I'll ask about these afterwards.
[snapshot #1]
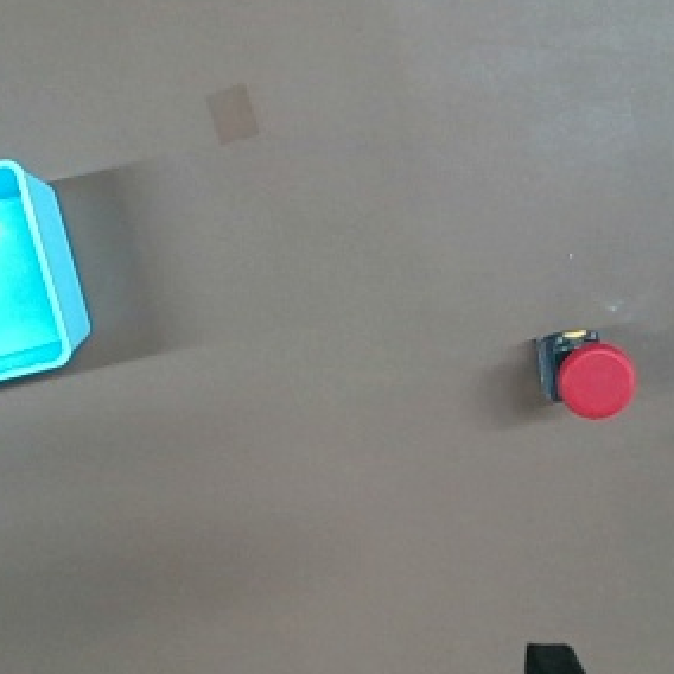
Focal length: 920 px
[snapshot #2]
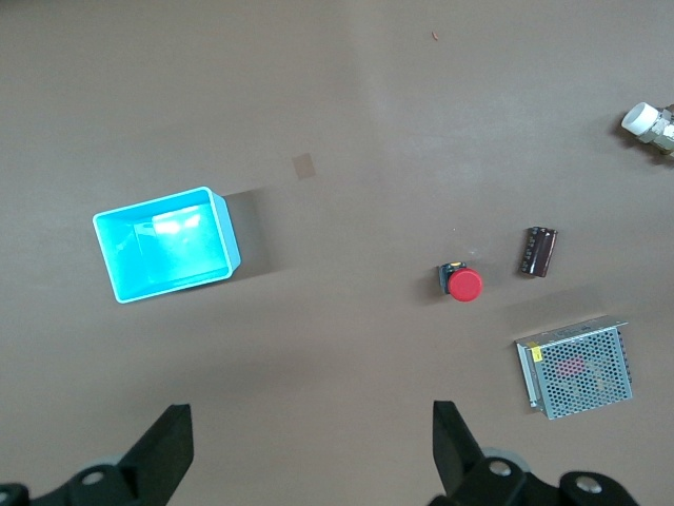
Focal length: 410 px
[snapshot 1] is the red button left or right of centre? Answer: right
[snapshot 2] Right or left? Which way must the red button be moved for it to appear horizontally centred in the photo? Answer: left
